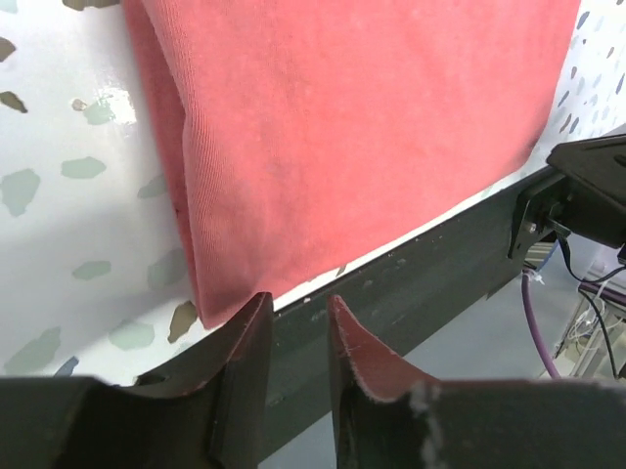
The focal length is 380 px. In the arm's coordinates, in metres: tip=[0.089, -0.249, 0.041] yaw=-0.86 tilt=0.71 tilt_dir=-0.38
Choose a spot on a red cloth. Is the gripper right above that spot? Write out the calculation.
Red cloth: at (323, 126)
Going straight down, the gripper lands at: (267, 272)
Offset right in the image ≈ 0.031 m
Offset up in the image ≈ 0.058 m
Image right, in the arm's axes = (cos(yaw), sin(yaw)) = (cos(-0.86), sin(-0.86)) = (0.652, -0.758)
Image up, in the arm's axes = (-sin(yaw), cos(yaw)) = (0.758, 0.652)
Move = offset right * image right + offset up * image up = 0.031 * (0.652, -0.758) + 0.058 * (0.758, 0.652) = (0.064, 0.014) m
New position = tip + move = (0.089, -0.249) + (0.064, 0.014) = (0.153, -0.235) m
Distance to move = sqrt(0.064^2 + 0.014^2) = 0.066 m
Lined up (within 0.02 m)? 0.066 >= 0.02, so no
